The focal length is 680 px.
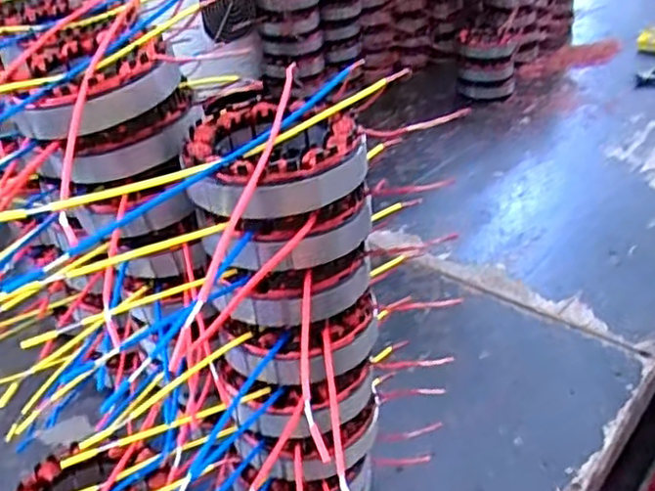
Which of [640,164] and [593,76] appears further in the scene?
[593,76]

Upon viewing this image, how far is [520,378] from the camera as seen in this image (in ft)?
1.765

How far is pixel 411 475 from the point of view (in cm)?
46.4

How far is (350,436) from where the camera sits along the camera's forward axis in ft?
1.256

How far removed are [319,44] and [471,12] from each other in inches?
15.17

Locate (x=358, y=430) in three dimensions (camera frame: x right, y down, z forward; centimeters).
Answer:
(1.8, 10.5, 38.7)

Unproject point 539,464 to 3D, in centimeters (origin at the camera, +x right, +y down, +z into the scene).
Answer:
(14.5, 15.0, 46.7)

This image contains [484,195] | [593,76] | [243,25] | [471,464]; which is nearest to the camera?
[471,464]

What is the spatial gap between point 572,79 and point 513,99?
0.473 ft

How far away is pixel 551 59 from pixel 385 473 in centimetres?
90.1

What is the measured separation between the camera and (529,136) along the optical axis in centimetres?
92.2

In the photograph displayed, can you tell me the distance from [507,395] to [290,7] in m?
0.606

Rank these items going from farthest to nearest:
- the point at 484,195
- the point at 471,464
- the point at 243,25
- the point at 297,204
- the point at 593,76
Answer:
the point at 593,76, the point at 243,25, the point at 484,195, the point at 471,464, the point at 297,204

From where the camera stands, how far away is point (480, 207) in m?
0.762

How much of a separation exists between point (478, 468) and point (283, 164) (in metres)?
0.283

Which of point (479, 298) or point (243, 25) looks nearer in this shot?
point (479, 298)

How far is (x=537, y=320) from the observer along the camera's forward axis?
1.927ft

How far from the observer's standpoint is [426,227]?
72.7 cm

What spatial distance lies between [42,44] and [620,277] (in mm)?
516

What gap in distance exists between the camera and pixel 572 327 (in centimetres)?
58.0

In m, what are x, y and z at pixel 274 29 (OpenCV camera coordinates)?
(-0.072, -0.290, 0.917)

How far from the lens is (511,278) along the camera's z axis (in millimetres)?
645
